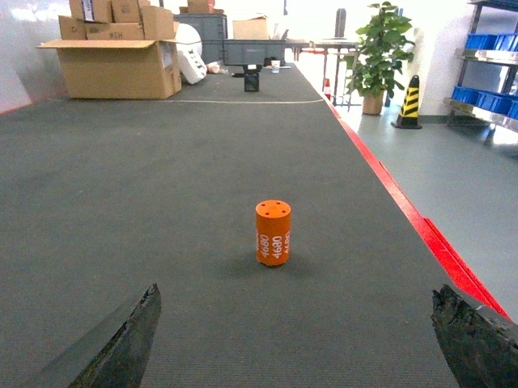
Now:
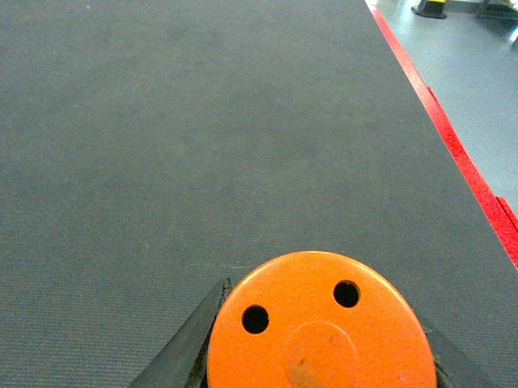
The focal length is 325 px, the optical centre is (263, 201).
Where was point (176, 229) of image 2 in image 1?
[204, 240]
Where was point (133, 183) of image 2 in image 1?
[175, 221]
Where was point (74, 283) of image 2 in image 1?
[143, 266]
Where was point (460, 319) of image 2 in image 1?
[388, 277]
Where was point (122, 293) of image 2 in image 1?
[172, 270]
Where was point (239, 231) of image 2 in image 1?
[244, 240]
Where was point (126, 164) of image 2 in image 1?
[170, 212]
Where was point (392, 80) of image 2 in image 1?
[352, 160]
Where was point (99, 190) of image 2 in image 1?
[154, 224]
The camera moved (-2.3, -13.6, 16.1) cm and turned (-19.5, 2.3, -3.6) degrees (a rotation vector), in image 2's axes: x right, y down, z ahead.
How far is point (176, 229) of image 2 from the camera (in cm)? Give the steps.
In image 1: (204, 240)
Lens distortion: small
Without the rotation = (204, 240) rotated by (19.5, -2.3, 3.6) degrees = (190, 124)
Disparity in y = 124 − 229 = -105 px
Pixels from centre = 124 − 201 = -77 px
Depth = (focal length × move down − pixels from centre × move ahead) / disparity = (325 × (-13.6) − (-77) × 16.1) / (-105) = (-4420 − (-1239.7)) / (-105) = -3180.3 / (-105) = 30.3 cm
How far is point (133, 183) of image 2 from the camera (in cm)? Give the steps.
In image 1: (175, 221)
Lens distortion: small
Without the rotation = (175, 221) rotated by (19.5, -2.3, 3.6) degrees = (159, 101)
Disparity in y = 101 − 183 = -82 px
Pixels from centre = 101 − 201 = -100 px
Depth = (focal length × move down − pixels from centre × move ahead) / disparity = (325 × (-13.6) − (-100) × 16.1) / (-82) = (-4420 − (-1610)) / (-82) = -2810 / (-82) = 34.3 cm
